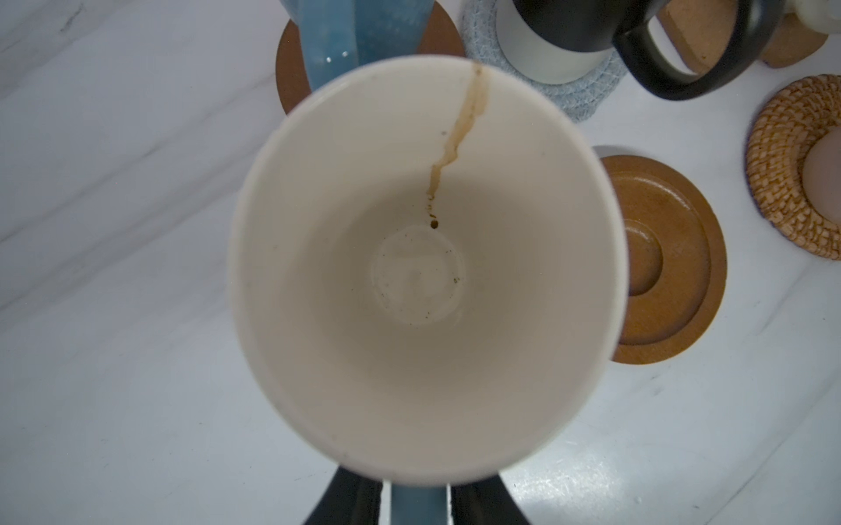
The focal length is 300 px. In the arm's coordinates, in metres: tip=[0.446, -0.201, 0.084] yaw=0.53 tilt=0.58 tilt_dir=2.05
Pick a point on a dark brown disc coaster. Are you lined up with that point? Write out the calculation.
Dark brown disc coaster: pixel (676, 239)
Going straight down, the gripper lands at: (417, 422)
Error right in the image ≈ 0.148 m
Error up in the image ≈ 0.066 m
Image right, in the arm's axes = (cos(yaw), sin(yaw)) = (cos(0.53), sin(0.53)) = (0.863, 0.506)
Image up, in the arm's axes = (-sin(yaw), cos(yaw)) = (-0.506, 0.863)
Move = error right * image right + error up * image up = 0.148 * (0.863, 0.506) + 0.066 * (-0.506, 0.863) = (0.094, 0.132) m
New position = tip + move = (0.446, -0.201) + (0.094, 0.132) = (0.540, -0.069) m
Length of the move = sqrt(0.094^2 + 0.132^2) = 0.162 m
Lined up (within 0.02 m)? 0.162 >= 0.02, so no
